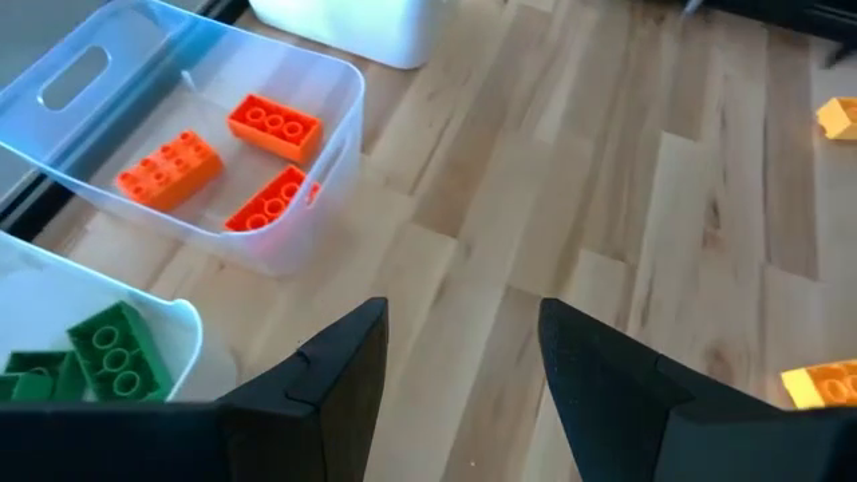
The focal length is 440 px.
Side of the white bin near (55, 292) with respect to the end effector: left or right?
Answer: left
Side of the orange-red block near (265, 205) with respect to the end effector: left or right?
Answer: left
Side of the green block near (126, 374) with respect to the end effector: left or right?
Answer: left
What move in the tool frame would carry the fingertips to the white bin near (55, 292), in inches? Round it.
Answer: 10 inches left; 3 inches down; 6 inches forward
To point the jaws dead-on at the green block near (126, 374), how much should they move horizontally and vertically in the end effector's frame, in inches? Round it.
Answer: 7 inches left; 4 inches down
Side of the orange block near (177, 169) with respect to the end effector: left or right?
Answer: left
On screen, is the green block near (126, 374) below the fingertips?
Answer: yes
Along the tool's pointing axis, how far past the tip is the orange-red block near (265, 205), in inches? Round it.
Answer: 7 inches
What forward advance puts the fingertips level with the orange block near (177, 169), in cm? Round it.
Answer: 21 centimeters
